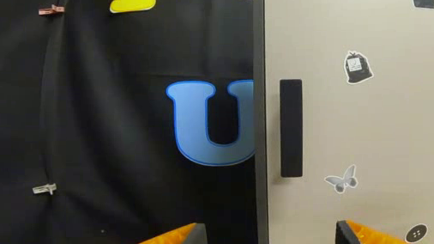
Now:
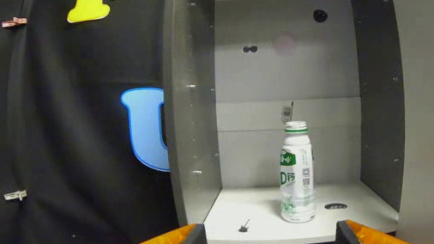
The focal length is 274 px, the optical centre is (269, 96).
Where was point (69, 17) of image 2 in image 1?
[112, 7]
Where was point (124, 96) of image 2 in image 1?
[170, 89]
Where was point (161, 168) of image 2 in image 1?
[206, 163]
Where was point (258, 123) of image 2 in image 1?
hidden
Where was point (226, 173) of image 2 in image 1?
hidden
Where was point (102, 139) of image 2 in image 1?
[144, 132]
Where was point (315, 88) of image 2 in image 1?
hidden
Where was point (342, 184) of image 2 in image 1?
hidden
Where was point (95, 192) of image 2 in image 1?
[132, 187]
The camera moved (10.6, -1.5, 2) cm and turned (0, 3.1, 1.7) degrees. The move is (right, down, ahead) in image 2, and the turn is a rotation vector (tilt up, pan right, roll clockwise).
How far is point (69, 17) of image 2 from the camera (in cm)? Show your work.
Same point in image 1: (112, 7)
Lens distortion: too large to triangulate
Depth by eye ≈ 76.4 cm
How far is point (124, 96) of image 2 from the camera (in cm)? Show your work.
Same point in image 1: (170, 89)
Lens distortion: too large to triangulate
Depth by eye ≈ 79.1 cm
